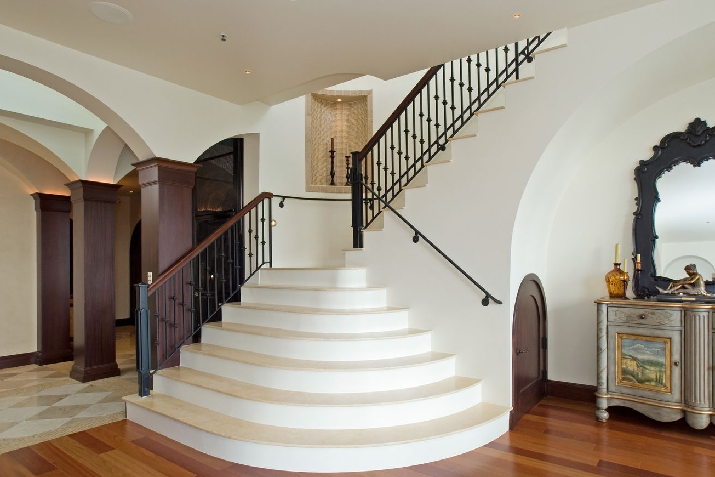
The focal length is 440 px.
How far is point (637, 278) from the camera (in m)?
3.883
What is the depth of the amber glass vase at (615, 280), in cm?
371.1
